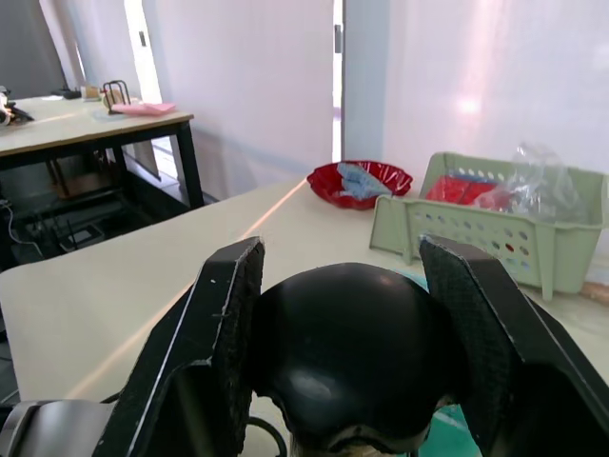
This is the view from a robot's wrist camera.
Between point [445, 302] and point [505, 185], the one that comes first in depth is point [445, 302].
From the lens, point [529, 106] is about 0.704 m away.
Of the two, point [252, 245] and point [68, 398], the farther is point [68, 398].
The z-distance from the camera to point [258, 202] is 0.856 m.
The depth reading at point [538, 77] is 0.680 m.
